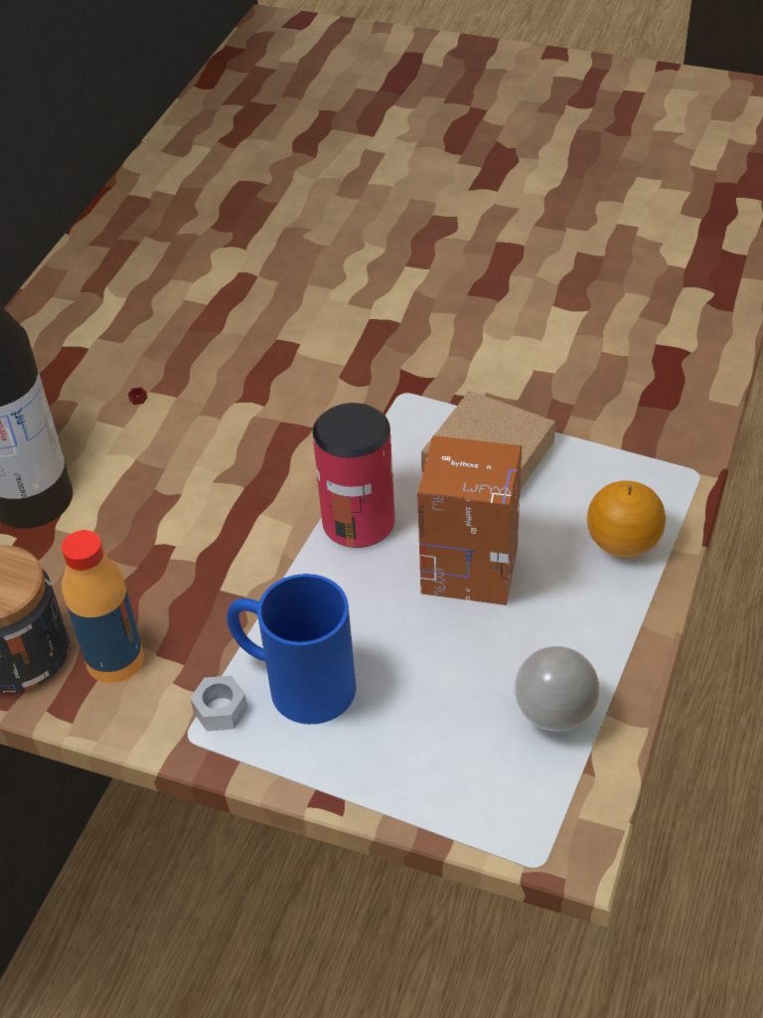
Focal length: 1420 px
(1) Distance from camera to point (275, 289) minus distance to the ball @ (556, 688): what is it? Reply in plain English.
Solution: Around 0.44 m, I think.
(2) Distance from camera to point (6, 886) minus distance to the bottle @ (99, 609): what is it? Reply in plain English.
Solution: Around 0.72 m, I think.
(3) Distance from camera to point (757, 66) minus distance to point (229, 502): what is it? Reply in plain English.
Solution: Around 1.91 m, I think.
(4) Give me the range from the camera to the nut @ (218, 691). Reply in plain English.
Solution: About 1.16 m from the camera.
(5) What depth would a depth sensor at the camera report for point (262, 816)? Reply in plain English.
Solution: Point (262, 816) sits about 1.11 m away.
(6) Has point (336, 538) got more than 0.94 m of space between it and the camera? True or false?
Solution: true
